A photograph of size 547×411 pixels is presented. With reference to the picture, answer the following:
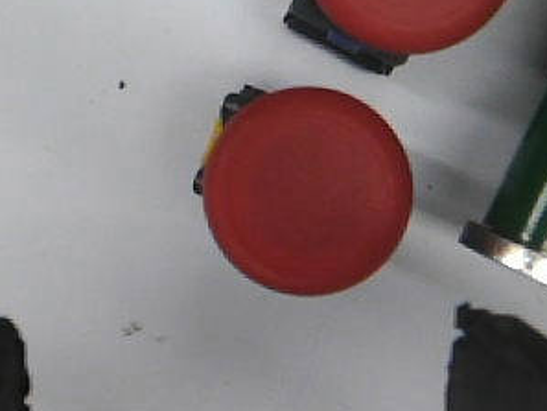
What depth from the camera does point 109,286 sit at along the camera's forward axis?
24.0 cm

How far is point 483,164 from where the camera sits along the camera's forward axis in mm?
238

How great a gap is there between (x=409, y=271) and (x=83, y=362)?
9.0 centimetres

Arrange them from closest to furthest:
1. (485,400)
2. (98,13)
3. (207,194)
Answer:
1. (485,400)
2. (207,194)
3. (98,13)

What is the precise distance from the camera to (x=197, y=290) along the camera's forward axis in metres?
0.24

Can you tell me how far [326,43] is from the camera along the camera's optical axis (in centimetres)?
22.4

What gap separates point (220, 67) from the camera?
0.767ft

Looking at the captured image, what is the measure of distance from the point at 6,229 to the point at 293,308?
0.08 metres

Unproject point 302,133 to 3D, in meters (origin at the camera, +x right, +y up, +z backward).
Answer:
(0.005, 0.013, -0.161)

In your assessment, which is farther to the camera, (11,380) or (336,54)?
(336,54)

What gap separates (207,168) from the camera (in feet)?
0.54

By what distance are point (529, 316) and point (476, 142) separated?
4.8 cm

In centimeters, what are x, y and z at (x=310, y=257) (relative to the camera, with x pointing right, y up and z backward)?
(0.7, -0.9, -16.4)

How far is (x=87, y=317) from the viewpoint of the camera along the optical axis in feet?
0.79

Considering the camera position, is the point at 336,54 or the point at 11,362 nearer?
the point at 11,362

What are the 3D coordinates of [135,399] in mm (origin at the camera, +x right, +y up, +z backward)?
(-37, -52, -243)

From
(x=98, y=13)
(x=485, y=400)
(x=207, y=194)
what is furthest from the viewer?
(x=98, y=13)

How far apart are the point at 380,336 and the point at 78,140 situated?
0.312 ft

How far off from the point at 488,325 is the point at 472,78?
0.13 meters

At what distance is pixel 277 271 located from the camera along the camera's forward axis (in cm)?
16.4

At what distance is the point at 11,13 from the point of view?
0.23 m

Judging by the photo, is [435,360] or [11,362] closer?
[11,362]

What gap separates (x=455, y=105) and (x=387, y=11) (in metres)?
0.08
